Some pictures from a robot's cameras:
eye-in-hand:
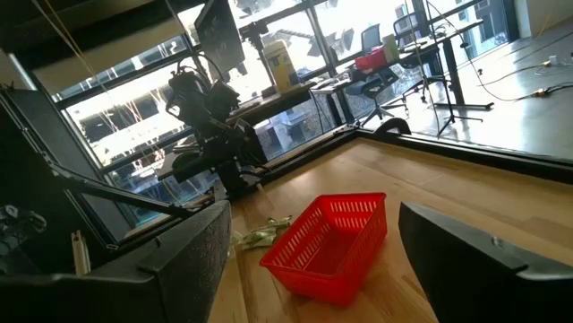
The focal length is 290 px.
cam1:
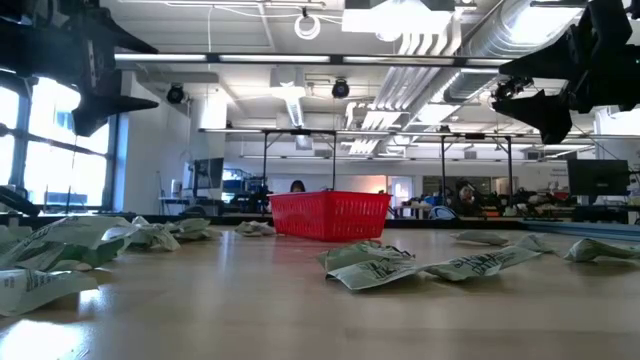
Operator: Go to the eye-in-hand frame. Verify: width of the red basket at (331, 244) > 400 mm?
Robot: No
